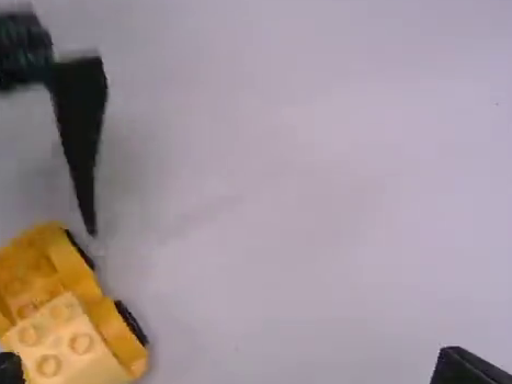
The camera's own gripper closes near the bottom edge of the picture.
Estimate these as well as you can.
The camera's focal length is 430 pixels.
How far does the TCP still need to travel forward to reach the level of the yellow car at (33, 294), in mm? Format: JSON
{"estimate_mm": 103}
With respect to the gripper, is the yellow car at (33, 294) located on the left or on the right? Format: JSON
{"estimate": "left"}
